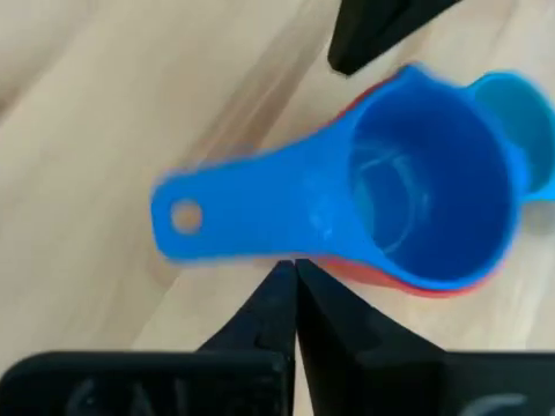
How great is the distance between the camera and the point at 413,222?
174mm

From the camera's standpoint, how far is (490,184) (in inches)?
6.01

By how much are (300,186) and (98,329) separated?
0.330ft

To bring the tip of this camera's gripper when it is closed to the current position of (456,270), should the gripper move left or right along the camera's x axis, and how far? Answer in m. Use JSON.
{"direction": "right", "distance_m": 0.064}

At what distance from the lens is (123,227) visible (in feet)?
0.513

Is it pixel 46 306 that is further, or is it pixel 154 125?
pixel 154 125

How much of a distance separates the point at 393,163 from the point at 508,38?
15.6 cm

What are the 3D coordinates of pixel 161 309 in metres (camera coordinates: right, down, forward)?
(-0.049, 0.043, 0.156)

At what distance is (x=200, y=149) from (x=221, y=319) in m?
0.078

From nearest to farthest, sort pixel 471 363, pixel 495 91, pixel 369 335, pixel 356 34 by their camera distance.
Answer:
pixel 471 363 → pixel 369 335 → pixel 356 34 → pixel 495 91

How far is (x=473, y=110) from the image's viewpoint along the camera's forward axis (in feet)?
0.481

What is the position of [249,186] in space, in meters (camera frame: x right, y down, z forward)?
(-0.009, -0.007, 0.120)

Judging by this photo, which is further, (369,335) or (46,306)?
(46,306)

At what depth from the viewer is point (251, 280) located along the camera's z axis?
0.560 feet

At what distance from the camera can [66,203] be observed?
5.92 inches

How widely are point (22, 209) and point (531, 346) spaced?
269 mm

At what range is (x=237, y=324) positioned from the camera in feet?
0.219

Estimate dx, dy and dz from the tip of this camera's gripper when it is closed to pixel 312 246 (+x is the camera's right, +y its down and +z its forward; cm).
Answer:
(0.7, -0.7, 0.9)

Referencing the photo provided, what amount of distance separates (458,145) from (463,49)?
0.119 m

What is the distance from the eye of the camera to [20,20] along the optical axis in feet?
0.511

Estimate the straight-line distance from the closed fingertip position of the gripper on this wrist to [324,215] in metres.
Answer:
0.022

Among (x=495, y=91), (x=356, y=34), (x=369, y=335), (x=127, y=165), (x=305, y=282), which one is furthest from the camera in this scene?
(x=495, y=91)

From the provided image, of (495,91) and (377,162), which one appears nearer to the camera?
(377,162)

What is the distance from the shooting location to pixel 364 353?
0.058 meters

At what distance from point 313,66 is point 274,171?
106 mm

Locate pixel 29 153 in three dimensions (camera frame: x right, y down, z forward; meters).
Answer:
(-0.103, -0.023, 0.149)

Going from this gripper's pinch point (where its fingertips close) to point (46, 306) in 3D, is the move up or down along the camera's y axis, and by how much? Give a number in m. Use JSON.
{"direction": "down", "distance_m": 0.020}
